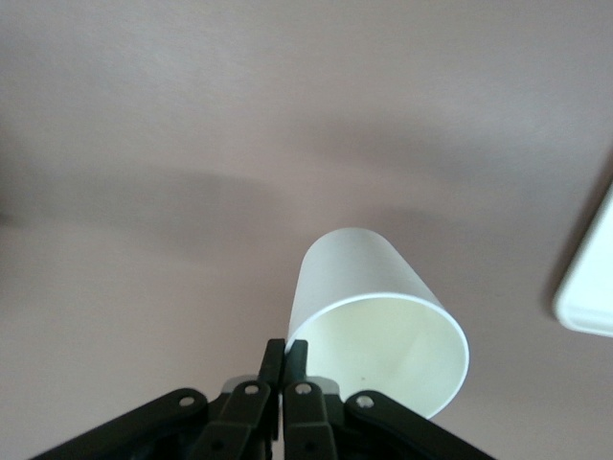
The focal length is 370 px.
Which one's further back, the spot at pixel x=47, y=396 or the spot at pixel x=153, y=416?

spot at pixel x=47, y=396

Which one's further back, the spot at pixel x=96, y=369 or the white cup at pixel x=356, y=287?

spot at pixel x=96, y=369

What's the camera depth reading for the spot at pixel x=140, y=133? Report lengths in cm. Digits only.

30.0

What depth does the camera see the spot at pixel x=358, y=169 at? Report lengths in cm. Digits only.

31.6

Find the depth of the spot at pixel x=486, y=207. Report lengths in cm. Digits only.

33.1

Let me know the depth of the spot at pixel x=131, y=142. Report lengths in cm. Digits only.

30.2

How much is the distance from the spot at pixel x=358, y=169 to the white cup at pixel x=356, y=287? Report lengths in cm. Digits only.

18.6

